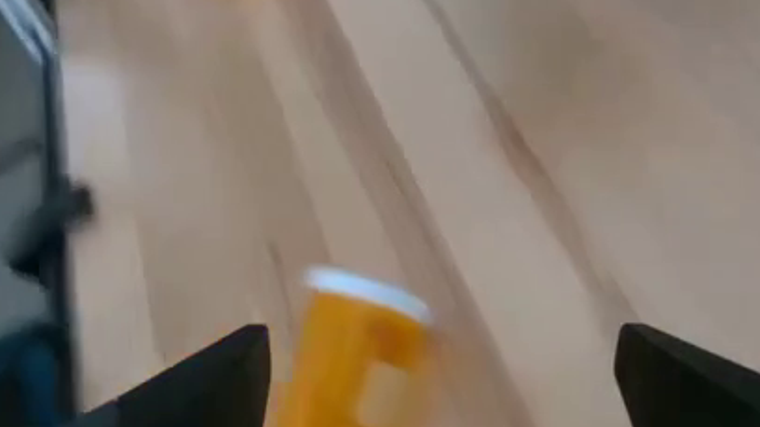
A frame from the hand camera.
the orange bottle located at x=341, y=358 relative to the jaws, all three axes please
Roughly is fine.
Left 25 mm, down 49 mm, forward 76 mm.
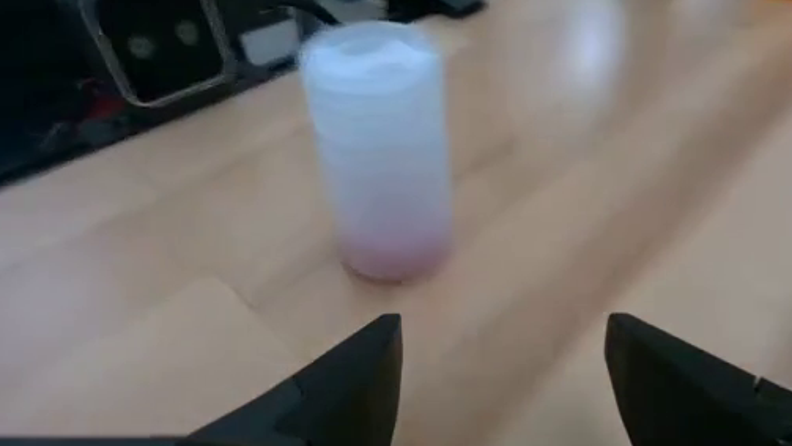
the small white translucent bottle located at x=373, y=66 relative to the jaws, all three axes please
Roughly is fine.
Left 28 mm, up 53 mm, forward 21 mm.
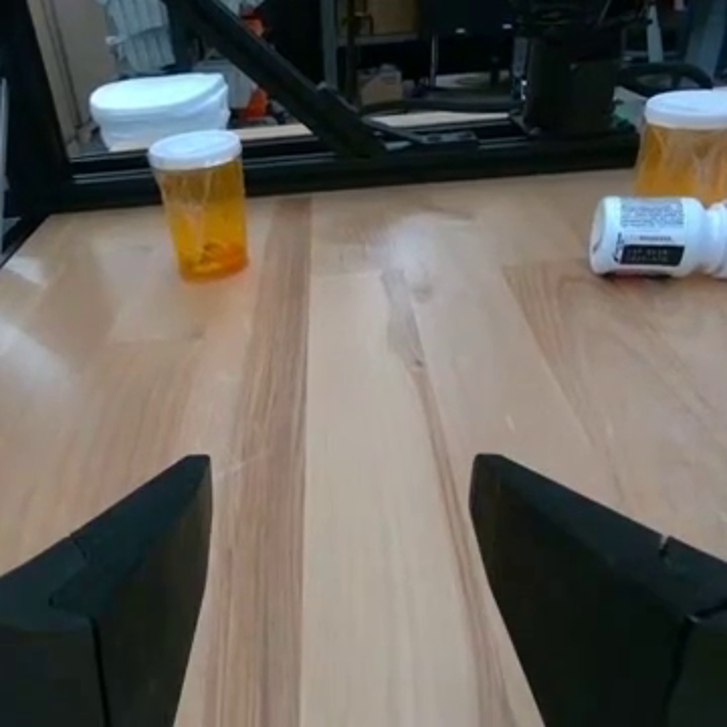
the white bottle relative to the jaws, all three axes please
Roughly is fine.
Right 156 mm, up 9 mm, forward 183 mm.
